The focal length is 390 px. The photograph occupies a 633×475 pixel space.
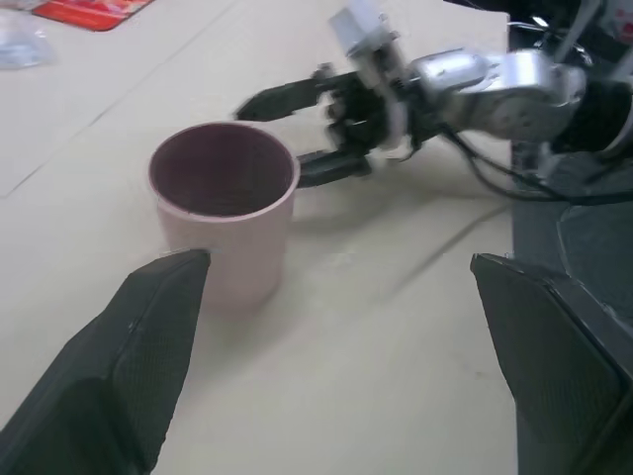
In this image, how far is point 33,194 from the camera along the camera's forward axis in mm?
317

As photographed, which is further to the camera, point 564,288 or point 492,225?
point 492,225

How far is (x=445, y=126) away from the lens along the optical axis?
0.313 m

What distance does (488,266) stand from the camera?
0.093 meters

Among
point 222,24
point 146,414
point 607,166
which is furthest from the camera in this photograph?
point 222,24

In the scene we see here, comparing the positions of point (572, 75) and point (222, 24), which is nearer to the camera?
point (572, 75)

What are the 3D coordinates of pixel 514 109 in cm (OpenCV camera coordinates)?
(15.5, -10.1, 30.2)

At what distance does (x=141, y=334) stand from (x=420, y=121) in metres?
0.288

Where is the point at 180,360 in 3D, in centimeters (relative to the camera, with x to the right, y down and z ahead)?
(-2.8, 2.5, 8.1)

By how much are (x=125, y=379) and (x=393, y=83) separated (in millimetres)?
271

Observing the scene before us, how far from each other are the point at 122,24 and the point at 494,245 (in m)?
0.522

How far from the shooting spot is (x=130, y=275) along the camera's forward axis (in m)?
0.077

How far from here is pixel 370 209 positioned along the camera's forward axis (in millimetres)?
322

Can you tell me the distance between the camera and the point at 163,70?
441 millimetres

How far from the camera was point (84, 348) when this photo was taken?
0.060 meters

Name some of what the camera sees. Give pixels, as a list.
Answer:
- mug [222, 208]

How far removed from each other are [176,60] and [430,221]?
1.152 ft

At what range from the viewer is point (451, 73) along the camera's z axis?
290 millimetres
